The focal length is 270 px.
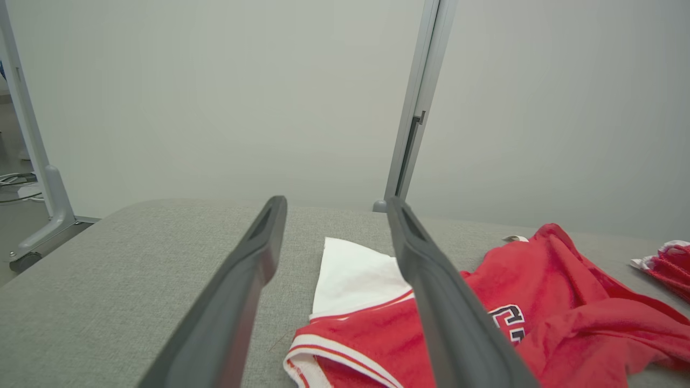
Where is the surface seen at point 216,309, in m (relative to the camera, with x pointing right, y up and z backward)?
(-0.030, -0.029, -0.061)

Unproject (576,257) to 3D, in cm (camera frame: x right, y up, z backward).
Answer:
(31.7, -9.6, -34.8)

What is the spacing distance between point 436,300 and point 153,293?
0.292 metres

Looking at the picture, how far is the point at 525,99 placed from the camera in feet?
2.129

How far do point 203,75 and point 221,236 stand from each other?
488mm

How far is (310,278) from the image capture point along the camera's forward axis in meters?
0.291

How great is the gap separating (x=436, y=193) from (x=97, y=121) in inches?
37.97

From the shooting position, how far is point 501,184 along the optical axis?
2.451ft

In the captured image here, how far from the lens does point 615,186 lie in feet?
2.419

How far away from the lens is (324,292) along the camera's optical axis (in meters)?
0.258

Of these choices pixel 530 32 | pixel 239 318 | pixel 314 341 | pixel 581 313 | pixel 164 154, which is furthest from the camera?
pixel 164 154

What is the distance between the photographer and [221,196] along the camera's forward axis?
78.2 cm

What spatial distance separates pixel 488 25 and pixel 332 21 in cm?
35.4

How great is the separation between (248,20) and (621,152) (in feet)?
3.384

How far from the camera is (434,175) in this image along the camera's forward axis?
2.441 ft

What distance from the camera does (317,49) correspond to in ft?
2.016

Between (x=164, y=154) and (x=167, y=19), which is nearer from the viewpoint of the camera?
(x=167, y=19)

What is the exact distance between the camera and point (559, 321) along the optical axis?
220mm

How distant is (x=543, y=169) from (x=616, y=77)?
0.903ft

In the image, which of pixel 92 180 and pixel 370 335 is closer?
pixel 370 335

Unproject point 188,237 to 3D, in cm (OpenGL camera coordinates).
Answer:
(-20.2, -6.6, -34.2)

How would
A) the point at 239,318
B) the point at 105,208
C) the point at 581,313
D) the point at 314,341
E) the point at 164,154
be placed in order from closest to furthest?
the point at 239,318, the point at 314,341, the point at 581,313, the point at 164,154, the point at 105,208

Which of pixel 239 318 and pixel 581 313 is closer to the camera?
pixel 239 318
